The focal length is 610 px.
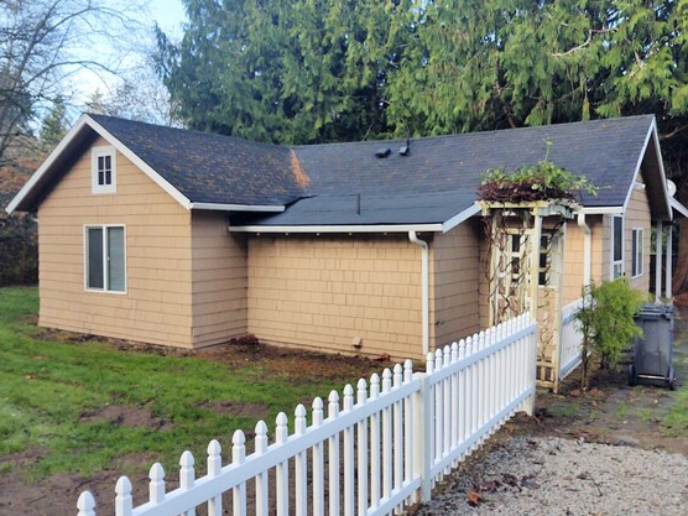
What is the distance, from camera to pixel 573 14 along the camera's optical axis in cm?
1772

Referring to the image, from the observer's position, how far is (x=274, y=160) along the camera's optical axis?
47.3ft

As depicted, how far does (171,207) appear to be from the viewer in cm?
1064

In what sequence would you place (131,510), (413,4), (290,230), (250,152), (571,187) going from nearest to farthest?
(131,510)
(571,187)
(290,230)
(250,152)
(413,4)

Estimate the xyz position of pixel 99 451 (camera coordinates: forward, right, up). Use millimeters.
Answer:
(5546, -2220, -1752)

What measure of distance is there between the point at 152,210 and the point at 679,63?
14064 millimetres

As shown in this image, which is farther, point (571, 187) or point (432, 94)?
point (432, 94)

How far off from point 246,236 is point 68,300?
419 centimetres

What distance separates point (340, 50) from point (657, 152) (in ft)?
45.2

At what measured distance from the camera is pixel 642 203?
1433 cm

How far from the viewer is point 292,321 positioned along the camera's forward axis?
36.3ft

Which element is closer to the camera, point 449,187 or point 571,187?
point 571,187

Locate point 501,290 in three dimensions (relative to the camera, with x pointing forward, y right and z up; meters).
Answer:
(7.19, 1.87, -0.38)

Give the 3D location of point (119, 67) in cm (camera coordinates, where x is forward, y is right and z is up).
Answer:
(2132, -790, 671)

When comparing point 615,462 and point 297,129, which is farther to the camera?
point 297,129

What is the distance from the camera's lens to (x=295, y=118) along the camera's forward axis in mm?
23311

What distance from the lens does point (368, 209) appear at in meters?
10.7

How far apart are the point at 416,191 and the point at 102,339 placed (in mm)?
6780

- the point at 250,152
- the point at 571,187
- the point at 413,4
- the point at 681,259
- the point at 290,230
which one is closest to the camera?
the point at 571,187

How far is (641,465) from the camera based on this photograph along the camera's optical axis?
5032 mm

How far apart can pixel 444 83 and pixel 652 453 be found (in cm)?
1603

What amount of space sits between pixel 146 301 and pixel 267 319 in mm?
2247

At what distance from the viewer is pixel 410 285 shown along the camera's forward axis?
9734 millimetres
